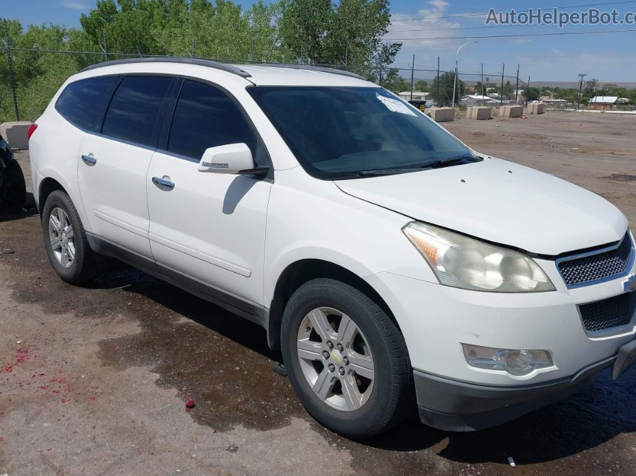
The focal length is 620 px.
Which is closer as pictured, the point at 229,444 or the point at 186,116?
the point at 229,444

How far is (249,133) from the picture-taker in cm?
377

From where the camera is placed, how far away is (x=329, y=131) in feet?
12.6

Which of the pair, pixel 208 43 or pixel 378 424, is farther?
pixel 208 43

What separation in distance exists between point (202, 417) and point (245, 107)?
184 cm

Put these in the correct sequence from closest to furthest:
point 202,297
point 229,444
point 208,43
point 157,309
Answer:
point 229,444 < point 202,297 < point 157,309 < point 208,43

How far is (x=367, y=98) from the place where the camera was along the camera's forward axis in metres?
4.39

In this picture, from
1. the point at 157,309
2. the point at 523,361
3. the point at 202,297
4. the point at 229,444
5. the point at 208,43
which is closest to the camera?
the point at 523,361

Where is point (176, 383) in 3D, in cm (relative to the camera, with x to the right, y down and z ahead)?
(-89, 91, 393)

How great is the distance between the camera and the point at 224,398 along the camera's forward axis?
374 centimetres

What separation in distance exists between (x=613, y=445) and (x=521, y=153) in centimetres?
1450

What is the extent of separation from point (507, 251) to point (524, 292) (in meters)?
0.20

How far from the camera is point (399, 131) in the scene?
13.9 feet

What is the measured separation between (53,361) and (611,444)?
3490mm

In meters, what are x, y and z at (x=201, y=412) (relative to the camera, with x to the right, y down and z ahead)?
(-0.67, 1.00, 3.58)

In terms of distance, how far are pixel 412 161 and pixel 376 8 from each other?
40.9 meters

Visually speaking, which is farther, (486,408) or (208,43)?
(208,43)

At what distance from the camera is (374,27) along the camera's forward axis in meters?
42.3

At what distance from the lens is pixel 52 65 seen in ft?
79.9

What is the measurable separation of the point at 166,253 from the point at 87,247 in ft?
4.34

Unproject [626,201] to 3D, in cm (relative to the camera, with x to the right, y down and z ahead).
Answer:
(497, -59, 987)

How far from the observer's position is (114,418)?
350 centimetres

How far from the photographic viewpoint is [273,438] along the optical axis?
10.9 feet
